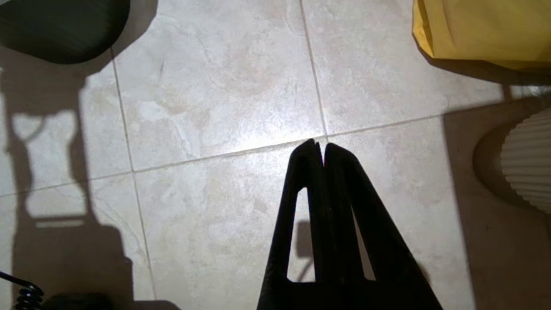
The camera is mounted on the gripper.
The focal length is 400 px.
| Distance (the bin near column 62, row 14, the point at column 365, row 136) | 44.0 centimetres |
| Distance (the point at column 140, row 290, the point at column 224, row 105) | 31.6 centimetres |
| Distance (the point at column 466, row 106, the point at column 206, row 29) | 41.8 centimetres |
